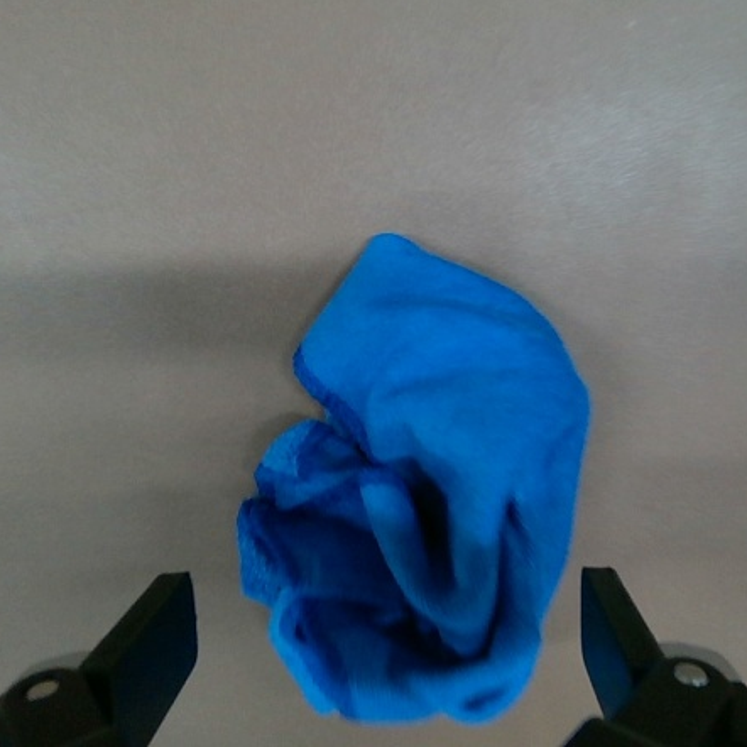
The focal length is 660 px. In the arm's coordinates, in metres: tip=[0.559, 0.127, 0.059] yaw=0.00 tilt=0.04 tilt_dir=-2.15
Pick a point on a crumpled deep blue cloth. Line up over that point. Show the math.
Crumpled deep blue cloth: at (428, 494)
Spot straight below the gripper: (388, 580)
Error right in the picture ≈ 0.010 m
Error up in the picture ≈ 0.018 m
Picture right, in the arm's axes = (cos(yaw), sin(yaw)) = (cos(0.00), sin(0.00)) = (1.000, 0.000)
Picture up, in the arm's axes = (-sin(yaw), cos(yaw)) = (0.000, 1.000)
Move = error right × picture right + error up × picture up = 0.010 × (1.000, 0.000) + 0.018 × (0.000, 1.000) = (0.010, 0.018) m
New position = tip + move = (0.559, 0.127) + (0.010, 0.018) = (0.569, 0.145) m
Distance to move = √(0.010² + 0.018²) = 0.021 m
Lined up before moving (within 0.02 m)? 0.021 ≥ 0.02, so no
